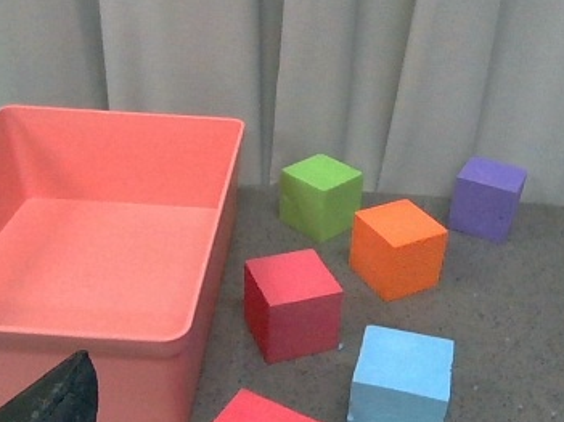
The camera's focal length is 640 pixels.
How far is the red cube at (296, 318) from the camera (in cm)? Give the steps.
Actual span: about 8.1 cm
Edges: (284, 254), (303, 355)
Span in pixels = sqrt((303 - 284)^2 + (355 - 254)^2) = 103 px
Depth = focal length * actual span / span in pixels = 640 * 8.1 / 103 = 50.3 cm
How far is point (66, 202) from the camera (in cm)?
69.1
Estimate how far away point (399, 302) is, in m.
0.58
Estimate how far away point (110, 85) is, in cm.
70.6
